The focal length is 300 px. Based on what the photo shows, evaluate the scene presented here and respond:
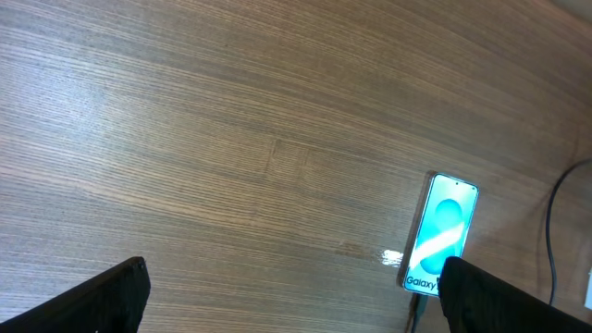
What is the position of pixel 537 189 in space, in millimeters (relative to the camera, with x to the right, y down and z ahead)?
(335, 30, 412)

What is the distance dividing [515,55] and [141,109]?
46.0cm

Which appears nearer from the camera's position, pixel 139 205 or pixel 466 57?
pixel 139 205

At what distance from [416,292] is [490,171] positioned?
18.4 cm

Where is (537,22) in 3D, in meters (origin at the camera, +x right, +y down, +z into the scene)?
(0.325, -0.195, 0.400)

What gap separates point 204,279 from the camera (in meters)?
0.30

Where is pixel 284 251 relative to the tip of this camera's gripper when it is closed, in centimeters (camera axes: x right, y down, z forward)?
(-1.2, 5.6, 22.7)

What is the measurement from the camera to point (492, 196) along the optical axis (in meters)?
0.39

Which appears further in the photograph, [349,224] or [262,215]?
[349,224]

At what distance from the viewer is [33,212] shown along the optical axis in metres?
0.26

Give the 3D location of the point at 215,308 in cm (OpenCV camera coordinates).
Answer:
(-8.3, 14.4, 30.6)

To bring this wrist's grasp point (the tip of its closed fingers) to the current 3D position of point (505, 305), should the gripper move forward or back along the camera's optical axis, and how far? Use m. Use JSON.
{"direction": "back", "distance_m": 0.028}

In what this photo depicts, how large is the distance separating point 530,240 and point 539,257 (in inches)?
1.23

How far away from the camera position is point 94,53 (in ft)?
0.89

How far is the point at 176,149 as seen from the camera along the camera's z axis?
0.29 m

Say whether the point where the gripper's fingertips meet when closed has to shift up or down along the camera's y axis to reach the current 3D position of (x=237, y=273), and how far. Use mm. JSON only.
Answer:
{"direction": "down", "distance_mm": 76}

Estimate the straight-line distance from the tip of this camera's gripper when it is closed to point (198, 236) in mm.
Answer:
228

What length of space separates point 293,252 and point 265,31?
235 mm

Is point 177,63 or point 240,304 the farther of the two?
point 240,304

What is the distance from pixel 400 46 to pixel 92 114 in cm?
33.1

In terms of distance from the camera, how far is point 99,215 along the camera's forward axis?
27.6 centimetres

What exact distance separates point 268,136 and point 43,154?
0.20m

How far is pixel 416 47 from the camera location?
0.35 metres

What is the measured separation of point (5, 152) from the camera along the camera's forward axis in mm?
256

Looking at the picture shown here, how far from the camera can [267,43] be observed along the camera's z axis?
310 mm
